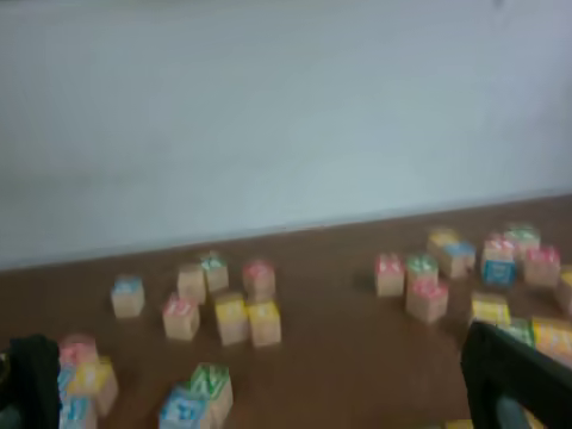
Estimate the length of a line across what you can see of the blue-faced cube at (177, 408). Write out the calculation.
Physical size ≈ 3.5 cm
Endpoints: (162, 408), (206, 408)
Size in pixels = 206 - 162 = 44 px
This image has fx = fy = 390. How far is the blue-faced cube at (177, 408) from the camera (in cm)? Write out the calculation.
Distance = focal length × physical size / size in pixels = 390 × 3.5 / 44 = 31.0 cm
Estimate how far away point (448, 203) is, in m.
0.681
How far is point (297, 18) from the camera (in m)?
0.549
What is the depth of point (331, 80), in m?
0.583
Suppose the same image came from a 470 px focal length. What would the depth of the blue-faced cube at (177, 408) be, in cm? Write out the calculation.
Distance = focal length × physical size / size in pixels = 470 × 3.5 / 44 = 37.4 cm
